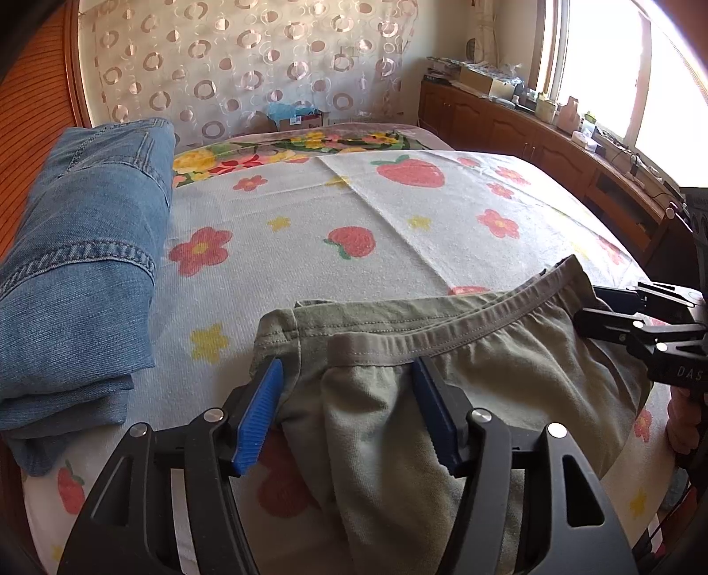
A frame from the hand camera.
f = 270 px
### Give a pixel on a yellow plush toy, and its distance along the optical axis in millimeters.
I can't see the yellow plush toy here.

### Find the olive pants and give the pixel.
column 487, row 398

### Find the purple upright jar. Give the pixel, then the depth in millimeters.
I can't answer that: there isn't a purple upright jar in the photo.

